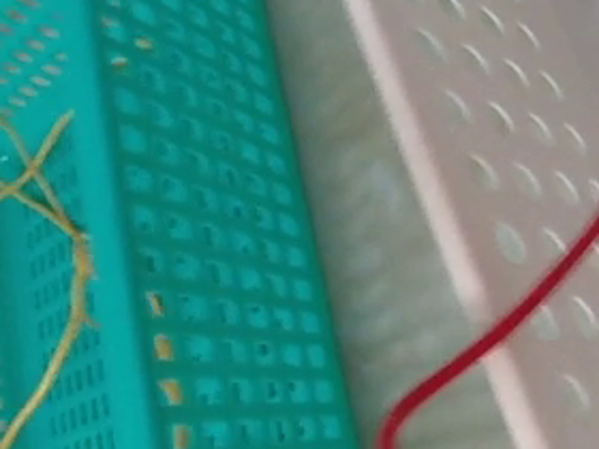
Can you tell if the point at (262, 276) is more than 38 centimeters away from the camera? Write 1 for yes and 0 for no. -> 0
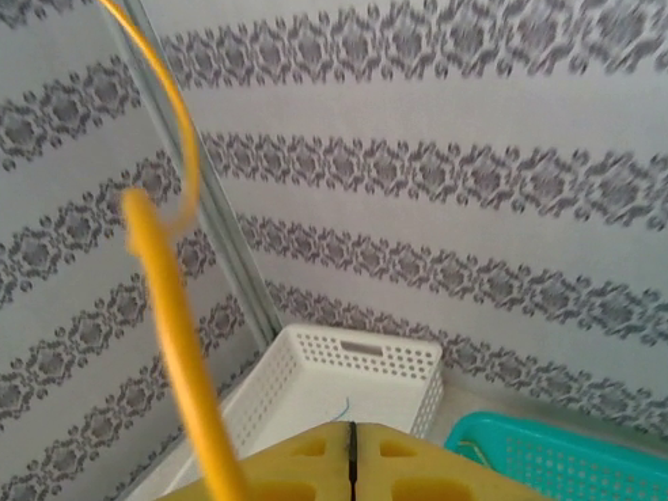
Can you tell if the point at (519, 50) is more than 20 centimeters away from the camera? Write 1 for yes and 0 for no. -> 1
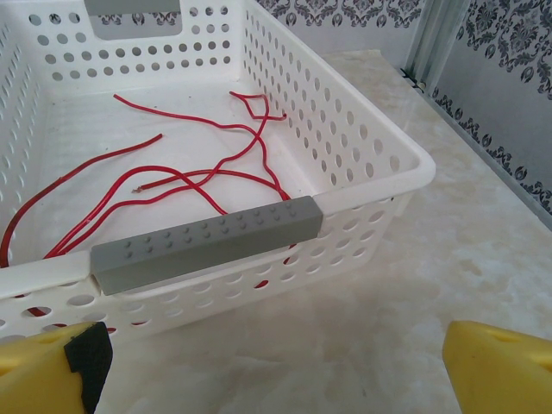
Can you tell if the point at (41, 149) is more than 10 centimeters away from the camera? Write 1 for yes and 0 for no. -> 1
